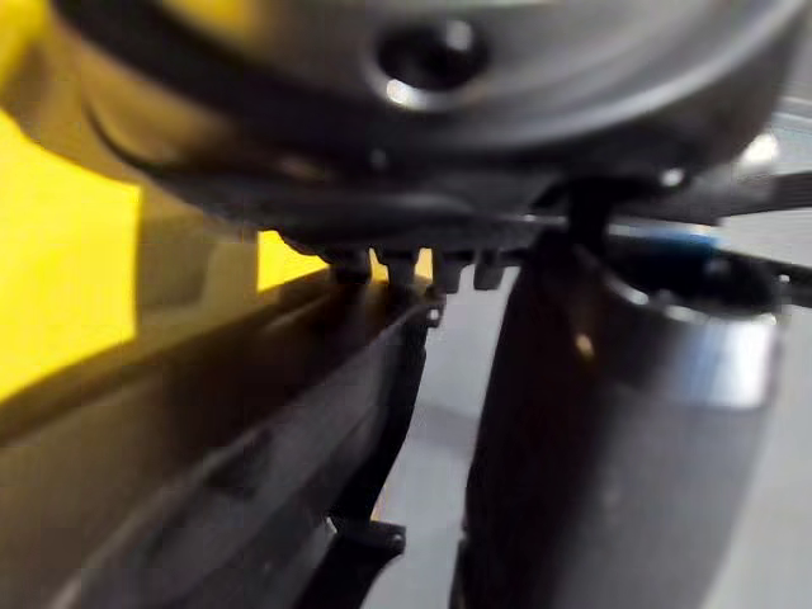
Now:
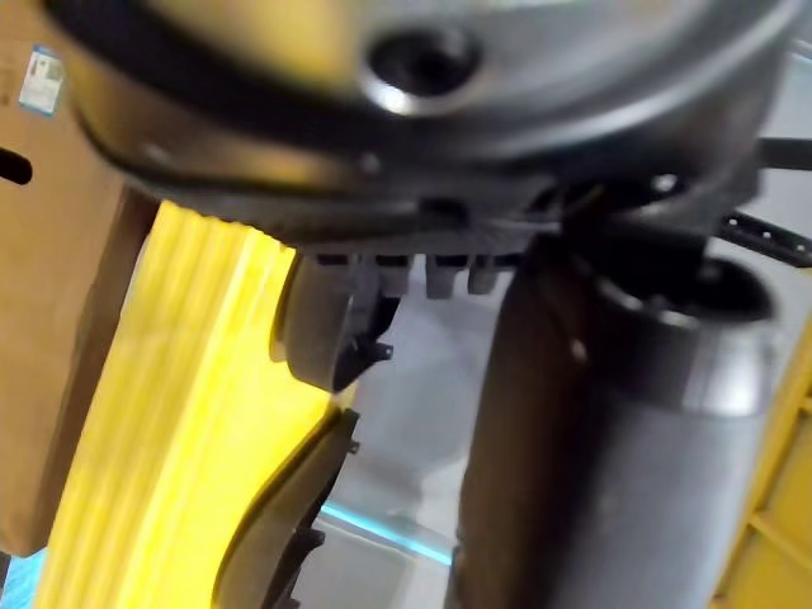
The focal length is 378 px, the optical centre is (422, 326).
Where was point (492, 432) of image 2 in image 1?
on the gripper
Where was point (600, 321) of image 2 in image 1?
on the gripper
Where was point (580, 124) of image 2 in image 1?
moved
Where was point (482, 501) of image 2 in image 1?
on the gripper
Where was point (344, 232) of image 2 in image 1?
on the gripper
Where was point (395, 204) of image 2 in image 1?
on the gripper
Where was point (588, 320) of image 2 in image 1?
on the gripper
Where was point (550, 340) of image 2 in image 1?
on the gripper
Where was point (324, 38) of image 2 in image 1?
moved
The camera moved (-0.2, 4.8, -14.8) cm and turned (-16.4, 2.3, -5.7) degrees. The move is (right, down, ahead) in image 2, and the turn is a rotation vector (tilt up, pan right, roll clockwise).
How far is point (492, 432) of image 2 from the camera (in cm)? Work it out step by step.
Match in image 1: it moves with the camera, so can't triangulate
Estimated depth ≈ 6.2 cm
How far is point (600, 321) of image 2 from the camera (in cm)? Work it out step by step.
Match in image 1: it moves with the camera, so can't triangulate
Estimated depth ≈ 4.5 cm
